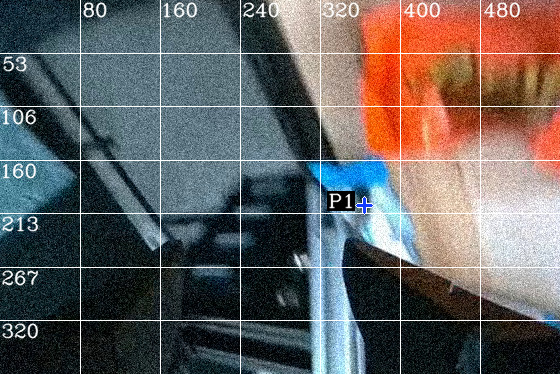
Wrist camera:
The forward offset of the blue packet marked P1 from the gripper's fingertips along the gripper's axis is 7.3 centimetres.
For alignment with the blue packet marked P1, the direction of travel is right.
